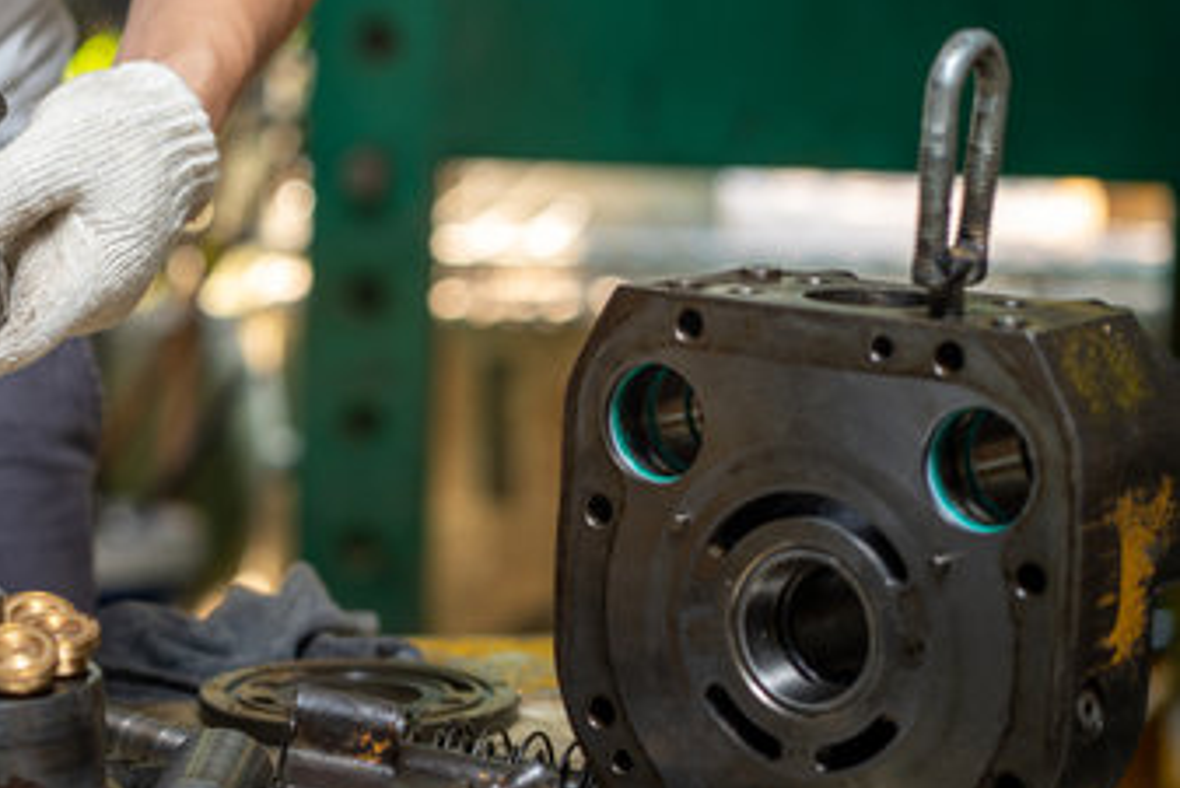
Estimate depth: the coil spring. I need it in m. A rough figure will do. 1.7
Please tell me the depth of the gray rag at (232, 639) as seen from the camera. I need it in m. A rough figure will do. 1.9
